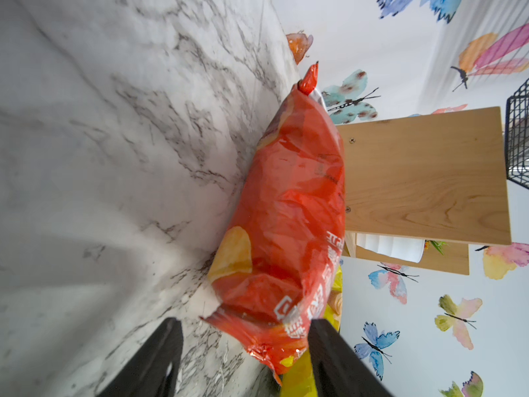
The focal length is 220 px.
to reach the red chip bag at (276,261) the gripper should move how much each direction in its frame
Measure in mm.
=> right by 15, up by 16, forward by 21
